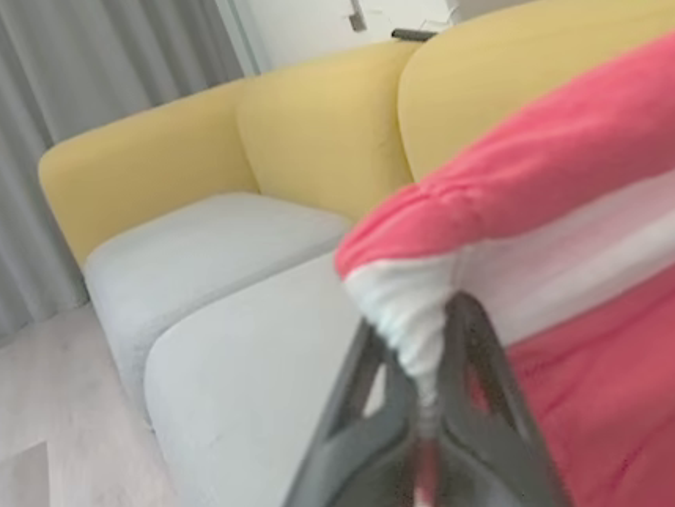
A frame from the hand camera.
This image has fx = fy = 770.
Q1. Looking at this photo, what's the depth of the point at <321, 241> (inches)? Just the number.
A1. 62.9

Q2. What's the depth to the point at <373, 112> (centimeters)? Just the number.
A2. 153.2

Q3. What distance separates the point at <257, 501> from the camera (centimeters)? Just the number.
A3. 74.5

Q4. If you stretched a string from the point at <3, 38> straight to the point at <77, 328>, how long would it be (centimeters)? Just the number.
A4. 117.6

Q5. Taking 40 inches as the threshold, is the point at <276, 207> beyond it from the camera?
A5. Yes

